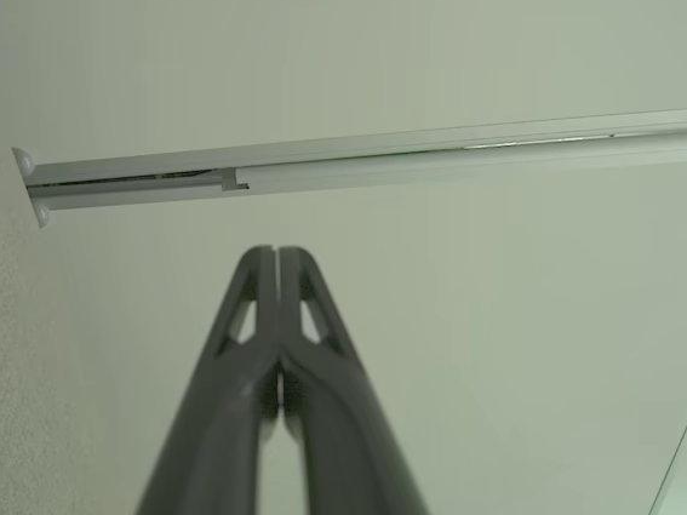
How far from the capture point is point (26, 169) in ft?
2.281

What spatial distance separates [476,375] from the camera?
1004mm

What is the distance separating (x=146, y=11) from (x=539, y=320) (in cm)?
72.1

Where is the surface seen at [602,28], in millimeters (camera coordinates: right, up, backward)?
(309, 274, -710)

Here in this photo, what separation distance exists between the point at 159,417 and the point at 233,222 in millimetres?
381

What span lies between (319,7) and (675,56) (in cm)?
45.0

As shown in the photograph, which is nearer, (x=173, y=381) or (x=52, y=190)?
(x=52, y=190)

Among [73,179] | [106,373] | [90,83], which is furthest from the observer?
[106,373]

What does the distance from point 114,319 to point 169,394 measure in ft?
0.534

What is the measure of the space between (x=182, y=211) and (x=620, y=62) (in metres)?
0.581

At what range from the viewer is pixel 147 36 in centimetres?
63.1

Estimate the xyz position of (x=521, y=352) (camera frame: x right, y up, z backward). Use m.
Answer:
(0.285, -0.150, -0.986)

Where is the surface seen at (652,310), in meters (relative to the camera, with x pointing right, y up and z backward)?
(0.485, -0.082, -0.972)

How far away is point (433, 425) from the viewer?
1.056m

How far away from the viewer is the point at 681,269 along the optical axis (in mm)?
934

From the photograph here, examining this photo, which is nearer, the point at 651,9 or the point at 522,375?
the point at 651,9

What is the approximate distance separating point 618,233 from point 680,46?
0.265m

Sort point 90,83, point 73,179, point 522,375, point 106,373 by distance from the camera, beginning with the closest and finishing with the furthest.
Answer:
point 90,83, point 73,179, point 106,373, point 522,375

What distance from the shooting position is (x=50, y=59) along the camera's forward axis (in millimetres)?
627

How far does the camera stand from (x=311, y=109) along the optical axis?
0.711 metres

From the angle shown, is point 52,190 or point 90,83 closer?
point 90,83

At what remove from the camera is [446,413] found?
41.09 inches

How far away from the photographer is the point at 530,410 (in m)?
1.067
